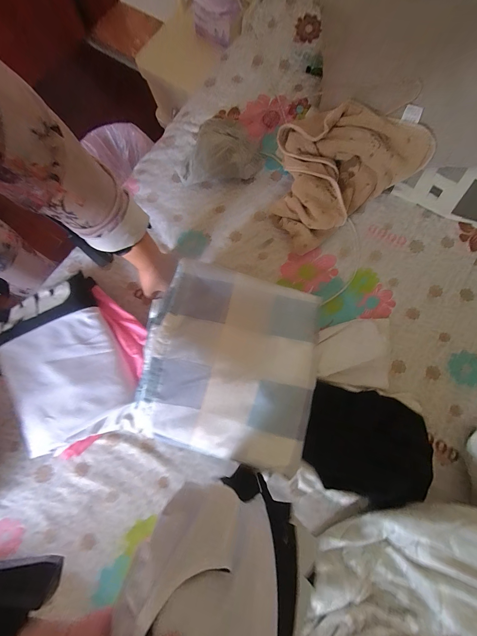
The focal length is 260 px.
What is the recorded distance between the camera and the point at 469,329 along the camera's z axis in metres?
0.516

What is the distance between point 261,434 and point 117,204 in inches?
15.34

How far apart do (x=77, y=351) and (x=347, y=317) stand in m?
0.516

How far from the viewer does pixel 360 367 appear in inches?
19.14

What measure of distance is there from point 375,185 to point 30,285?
2.563 feet

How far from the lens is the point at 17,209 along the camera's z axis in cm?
98.4

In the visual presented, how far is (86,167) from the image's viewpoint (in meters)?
0.295

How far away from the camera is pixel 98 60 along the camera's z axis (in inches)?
53.95

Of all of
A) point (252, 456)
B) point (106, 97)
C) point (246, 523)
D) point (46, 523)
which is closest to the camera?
point (246, 523)

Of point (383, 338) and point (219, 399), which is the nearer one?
point (219, 399)

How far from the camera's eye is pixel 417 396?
0.486m

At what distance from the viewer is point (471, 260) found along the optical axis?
0.548m

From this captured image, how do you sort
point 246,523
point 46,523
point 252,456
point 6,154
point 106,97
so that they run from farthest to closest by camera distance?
1. point 106,97
2. point 46,523
3. point 252,456
4. point 246,523
5. point 6,154

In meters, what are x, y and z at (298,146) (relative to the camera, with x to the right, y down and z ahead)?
(0.121, -0.344, 0.515)

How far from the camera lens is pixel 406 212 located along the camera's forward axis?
580 mm

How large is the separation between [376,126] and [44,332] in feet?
2.372

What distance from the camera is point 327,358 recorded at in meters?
0.487

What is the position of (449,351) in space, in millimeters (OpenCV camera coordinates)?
(414, 65, 504)

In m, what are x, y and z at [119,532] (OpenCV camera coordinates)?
(-0.207, 0.374, 0.448)

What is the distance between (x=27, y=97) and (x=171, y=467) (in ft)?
1.737

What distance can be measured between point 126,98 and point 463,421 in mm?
2078

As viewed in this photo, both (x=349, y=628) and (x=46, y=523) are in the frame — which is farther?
(x=46, y=523)

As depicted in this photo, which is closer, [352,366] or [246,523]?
[246,523]
